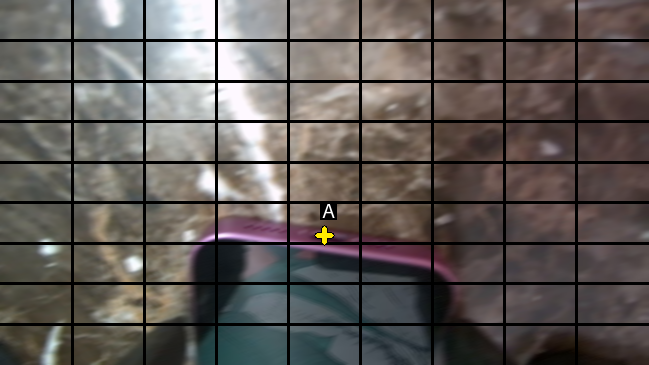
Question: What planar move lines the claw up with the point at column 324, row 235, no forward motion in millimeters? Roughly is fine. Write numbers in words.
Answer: right by three millimetres, up by thirty-six millimetres

